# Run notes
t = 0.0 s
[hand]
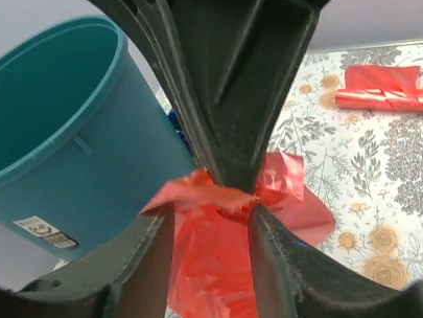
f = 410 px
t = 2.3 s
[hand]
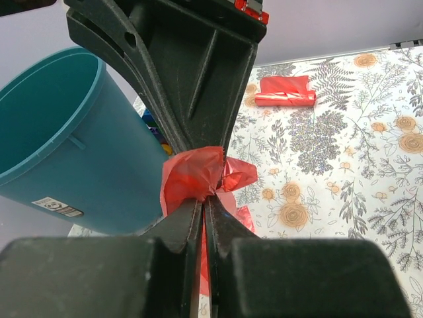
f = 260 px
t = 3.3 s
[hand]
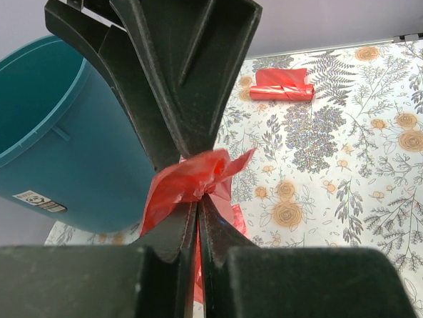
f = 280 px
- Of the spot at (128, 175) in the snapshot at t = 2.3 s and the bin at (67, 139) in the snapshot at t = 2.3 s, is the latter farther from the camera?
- No.
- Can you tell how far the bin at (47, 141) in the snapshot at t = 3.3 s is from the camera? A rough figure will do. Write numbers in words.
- Twenty-nine centimetres.
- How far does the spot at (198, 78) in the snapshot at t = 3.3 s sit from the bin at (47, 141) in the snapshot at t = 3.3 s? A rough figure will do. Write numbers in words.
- Twenty-four centimetres.
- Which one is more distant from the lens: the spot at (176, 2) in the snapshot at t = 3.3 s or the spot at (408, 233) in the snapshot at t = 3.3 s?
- The spot at (408, 233) in the snapshot at t = 3.3 s.
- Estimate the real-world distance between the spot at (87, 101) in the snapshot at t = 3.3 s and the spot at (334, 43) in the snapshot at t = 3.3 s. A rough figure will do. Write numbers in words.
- Fifty-five centimetres.
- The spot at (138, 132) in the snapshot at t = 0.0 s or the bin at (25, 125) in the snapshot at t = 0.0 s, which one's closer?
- The spot at (138, 132) in the snapshot at t = 0.0 s.
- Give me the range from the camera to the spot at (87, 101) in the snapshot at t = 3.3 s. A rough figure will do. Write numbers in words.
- Thirty-two centimetres.
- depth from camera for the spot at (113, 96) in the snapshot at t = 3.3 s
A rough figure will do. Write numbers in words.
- Thirty-nine centimetres.
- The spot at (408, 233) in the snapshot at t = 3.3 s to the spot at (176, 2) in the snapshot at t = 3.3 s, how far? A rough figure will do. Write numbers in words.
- Forty centimetres.
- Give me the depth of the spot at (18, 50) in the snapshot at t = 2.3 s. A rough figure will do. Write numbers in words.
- Fifty centimetres.
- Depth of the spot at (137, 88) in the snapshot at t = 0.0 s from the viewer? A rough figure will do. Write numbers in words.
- Forty-one centimetres.
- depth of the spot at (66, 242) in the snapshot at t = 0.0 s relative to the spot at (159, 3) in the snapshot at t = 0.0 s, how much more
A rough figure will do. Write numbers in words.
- Twenty-seven centimetres.
